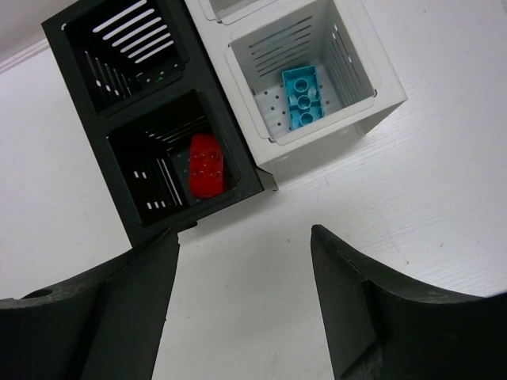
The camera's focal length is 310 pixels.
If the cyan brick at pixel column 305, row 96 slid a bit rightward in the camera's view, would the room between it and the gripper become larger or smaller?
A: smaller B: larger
B
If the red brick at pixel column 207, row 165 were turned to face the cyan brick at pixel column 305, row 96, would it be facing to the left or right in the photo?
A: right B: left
A
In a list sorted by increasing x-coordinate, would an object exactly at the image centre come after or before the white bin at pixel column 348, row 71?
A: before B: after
A
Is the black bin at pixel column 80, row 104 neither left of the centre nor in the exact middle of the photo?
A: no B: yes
A
